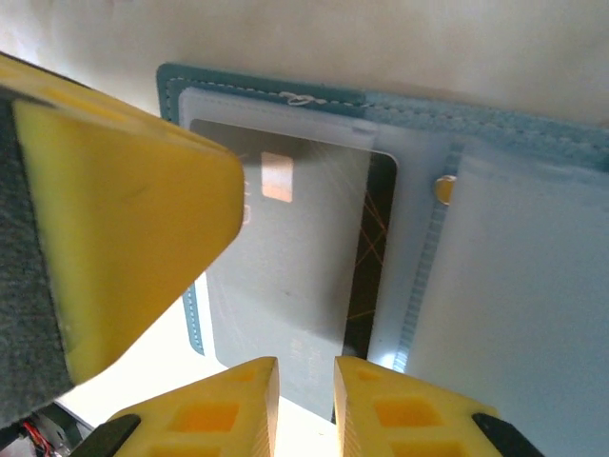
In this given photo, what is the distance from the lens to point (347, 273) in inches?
3.87

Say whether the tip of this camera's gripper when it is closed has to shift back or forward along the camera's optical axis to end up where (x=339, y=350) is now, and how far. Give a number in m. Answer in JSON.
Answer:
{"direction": "forward", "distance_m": 0.018}

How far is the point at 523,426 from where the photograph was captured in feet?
0.303

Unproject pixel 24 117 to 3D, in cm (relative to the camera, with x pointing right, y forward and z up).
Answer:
(-2.7, 3.5, 1.1)

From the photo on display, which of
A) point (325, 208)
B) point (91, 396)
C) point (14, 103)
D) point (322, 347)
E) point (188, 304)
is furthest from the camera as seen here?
point (91, 396)

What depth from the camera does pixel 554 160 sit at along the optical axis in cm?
6.6

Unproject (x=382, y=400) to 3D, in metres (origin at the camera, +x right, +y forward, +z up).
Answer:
(0.015, 0.070, -0.031)

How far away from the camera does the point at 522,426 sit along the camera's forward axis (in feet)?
0.303

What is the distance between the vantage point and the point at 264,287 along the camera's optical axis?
0.379ft

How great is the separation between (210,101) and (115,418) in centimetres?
7.4

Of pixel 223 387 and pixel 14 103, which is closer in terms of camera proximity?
pixel 14 103

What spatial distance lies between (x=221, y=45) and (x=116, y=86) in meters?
0.044

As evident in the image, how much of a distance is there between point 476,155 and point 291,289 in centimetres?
6.2

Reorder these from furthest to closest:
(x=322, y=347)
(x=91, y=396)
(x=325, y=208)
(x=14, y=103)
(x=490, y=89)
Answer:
(x=91, y=396) > (x=322, y=347) > (x=325, y=208) > (x=490, y=89) > (x=14, y=103)

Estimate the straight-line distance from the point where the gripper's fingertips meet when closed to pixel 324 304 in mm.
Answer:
21

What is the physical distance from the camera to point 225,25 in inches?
3.43

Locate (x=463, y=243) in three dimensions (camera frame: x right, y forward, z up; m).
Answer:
(0.034, 0.081, -0.002)

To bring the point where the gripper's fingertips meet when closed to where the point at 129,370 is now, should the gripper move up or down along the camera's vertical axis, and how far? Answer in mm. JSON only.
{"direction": "down", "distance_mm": 39}

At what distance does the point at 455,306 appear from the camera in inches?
3.47

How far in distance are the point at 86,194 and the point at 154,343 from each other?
150 millimetres

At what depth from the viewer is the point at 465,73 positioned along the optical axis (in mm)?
68

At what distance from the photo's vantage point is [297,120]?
0.087 meters

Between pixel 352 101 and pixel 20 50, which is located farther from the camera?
pixel 20 50

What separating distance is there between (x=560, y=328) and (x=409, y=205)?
0.134ft

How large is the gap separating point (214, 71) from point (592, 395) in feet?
0.375

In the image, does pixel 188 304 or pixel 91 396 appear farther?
pixel 91 396

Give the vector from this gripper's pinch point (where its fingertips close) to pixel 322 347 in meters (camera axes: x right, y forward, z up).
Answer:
(0.005, 0.021, 0.000)
